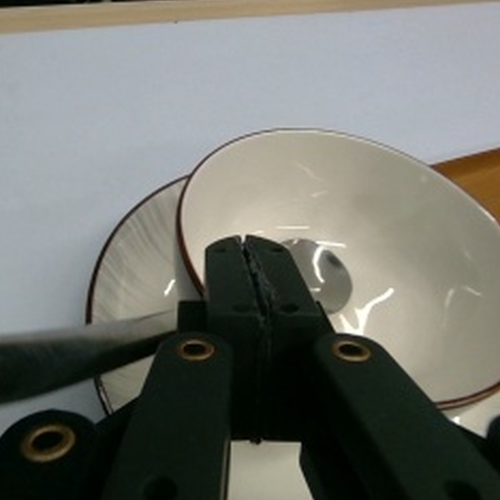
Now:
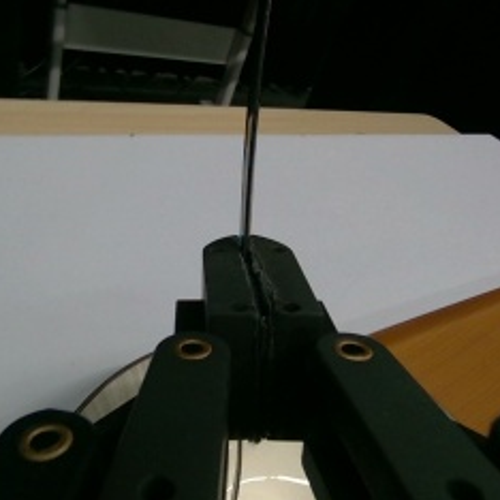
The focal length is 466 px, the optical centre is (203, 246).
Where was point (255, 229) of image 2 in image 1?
[298, 96]
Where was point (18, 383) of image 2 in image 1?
[89, 213]
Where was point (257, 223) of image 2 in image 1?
[300, 90]
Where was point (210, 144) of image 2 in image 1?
[253, 25]
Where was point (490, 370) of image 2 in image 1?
out of view
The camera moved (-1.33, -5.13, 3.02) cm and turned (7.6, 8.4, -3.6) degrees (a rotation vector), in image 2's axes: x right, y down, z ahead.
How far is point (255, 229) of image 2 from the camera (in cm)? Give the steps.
Same point in image 1: (298, 96)
Lens distortion: small
Corrected for the turn = (298, 96) rotated by (-7.6, -8.4, 3.6) degrees = (233, 168)
Parallax in y = 168 - 229 = -61 px
Pixels from centre = 168 - 246 = -78 px
Depth = (focal length * move down - pixels from centre * move ahead) / parallax = (466 * (-5.13) - (-78) * 3.02) / (-61) = (-2390.58 - (-235.56)) / (-61) = -2155.02 / (-61) = 35.3 cm
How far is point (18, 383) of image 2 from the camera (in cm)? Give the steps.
Same point in image 1: (89, 213)
Lens distortion: small
Corrected for the turn = (89, 213) rotated by (-7.6, -8.4, 3.6) degrees = (14, 265)
Parallax in y = 265 - 383 = -118 px
Pixels from centre = 265 - 246 = 19 px
Depth = (focal length * move down - pixels from centre * move ahead) / parallax = (466 * (-5.13) - 19 * 3.02) / (-118) = (-2390.58 - 57.38) / (-118) = -2447.96 / (-118) = 20.7 cm
